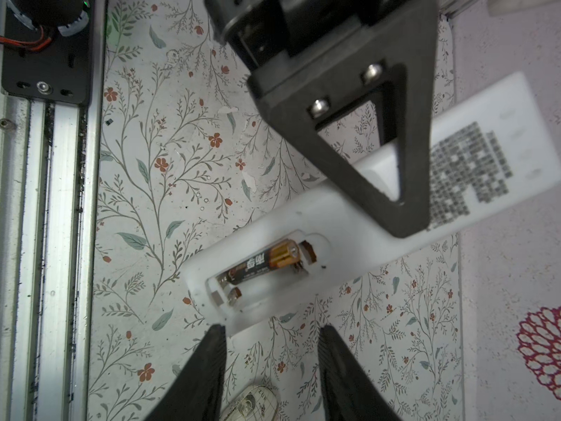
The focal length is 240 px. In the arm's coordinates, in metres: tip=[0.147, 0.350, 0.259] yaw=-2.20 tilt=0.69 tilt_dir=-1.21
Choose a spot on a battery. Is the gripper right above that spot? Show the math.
Battery: pixel (283, 255)
Where the gripper would land: (243, 311)
Offset right in the image ≈ 0.012 m
Offset up in the image ≈ 0.030 m
Image right, in the arm's axes = (cos(yaw), sin(yaw)) = (cos(-2.20), sin(-2.20)) = (-0.589, -0.808)
Image up, in the arm's axes = (-sin(yaw), cos(yaw)) = (0.808, -0.589)
Move = offset right * image right + offset up * image up = 0.012 * (-0.589, -0.808) + 0.030 * (0.808, -0.589) = (0.017, -0.027) m
Target = tip + move = (0.147, 0.350) + (0.017, -0.027) = (0.164, 0.323) m
Length of the move = sqrt(0.017^2 + (-0.027)^2) = 0.032 m
Lined up (within 0.02 m)? 0.032 >= 0.02, so no
